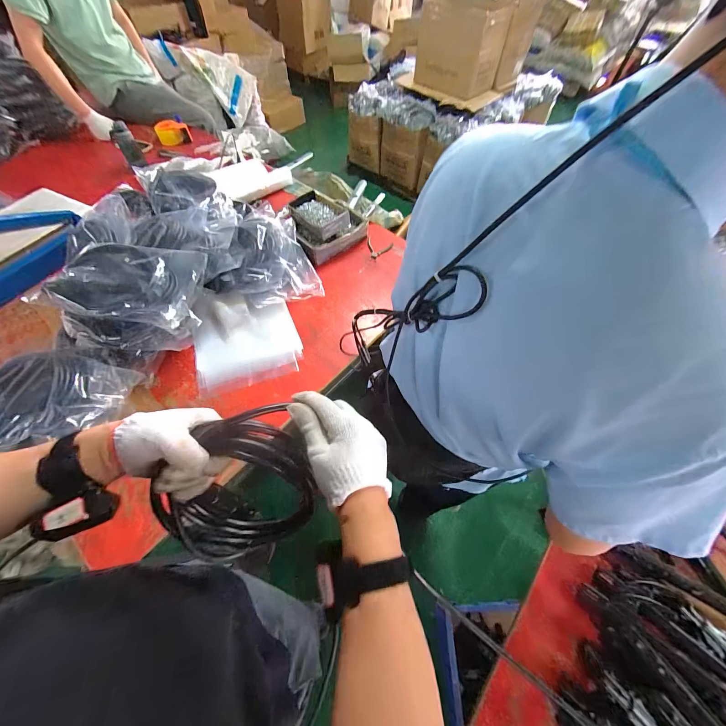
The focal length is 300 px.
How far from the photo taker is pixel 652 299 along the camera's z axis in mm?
211

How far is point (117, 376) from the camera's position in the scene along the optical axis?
0.737 metres

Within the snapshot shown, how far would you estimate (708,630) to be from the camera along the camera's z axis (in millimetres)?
524

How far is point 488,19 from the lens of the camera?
1.887 m

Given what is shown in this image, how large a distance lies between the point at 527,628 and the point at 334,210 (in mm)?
1214

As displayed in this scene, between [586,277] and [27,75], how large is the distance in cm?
217.0

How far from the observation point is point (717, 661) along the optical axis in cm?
48.9

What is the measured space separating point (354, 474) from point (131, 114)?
213.1cm

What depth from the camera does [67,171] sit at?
57.58 inches

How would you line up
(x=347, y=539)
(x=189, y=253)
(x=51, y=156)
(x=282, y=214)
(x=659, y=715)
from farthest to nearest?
(x=51, y=156), (x=282, y=214), (x=189, y=253), (x=659, y=715), (x=347, y=539)

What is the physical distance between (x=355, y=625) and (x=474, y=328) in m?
0.292

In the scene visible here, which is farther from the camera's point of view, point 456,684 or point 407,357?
point 456,684

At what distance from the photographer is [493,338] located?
30.0cm

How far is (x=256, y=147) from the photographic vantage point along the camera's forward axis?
4.507 feet

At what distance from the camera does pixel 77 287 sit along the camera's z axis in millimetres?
735

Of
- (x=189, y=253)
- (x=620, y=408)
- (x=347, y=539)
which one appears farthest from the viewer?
(x=189, y=253)

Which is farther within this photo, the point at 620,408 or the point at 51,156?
the point at 51,156

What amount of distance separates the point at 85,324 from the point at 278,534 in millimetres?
763

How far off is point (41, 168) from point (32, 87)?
1.021ft

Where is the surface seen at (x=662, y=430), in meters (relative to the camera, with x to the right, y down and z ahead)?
(0.214, 0.048, 0.218)

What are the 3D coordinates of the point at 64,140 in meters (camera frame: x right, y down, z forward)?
(-1.376, -1.026, 1.408)

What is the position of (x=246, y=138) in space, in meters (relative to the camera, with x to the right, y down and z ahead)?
(-0.525, -1.014, 1.379)

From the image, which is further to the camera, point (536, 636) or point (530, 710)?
point (536, 636)
